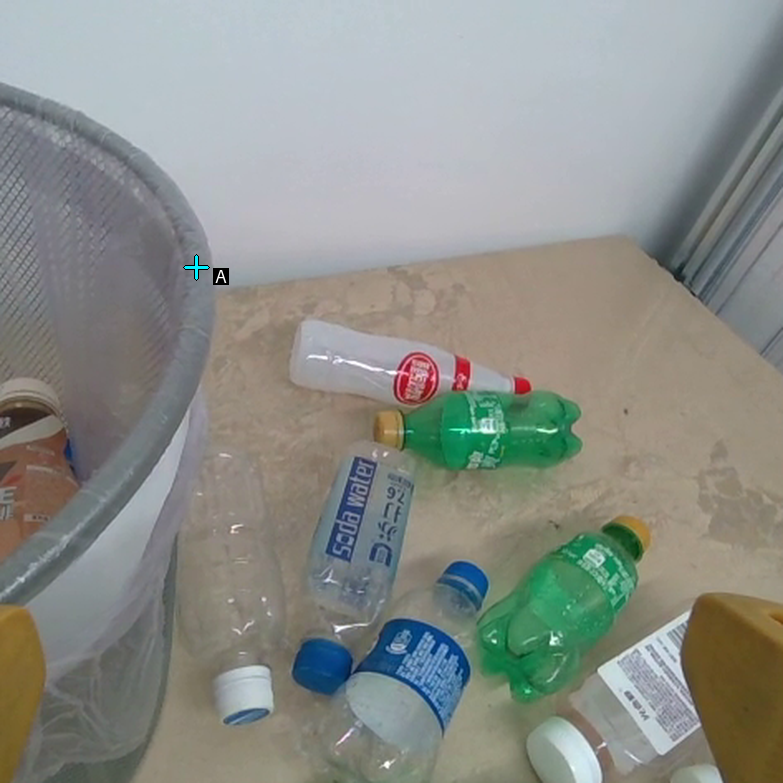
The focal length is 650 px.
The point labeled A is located 13 centimetres from the end effector's fingertips.
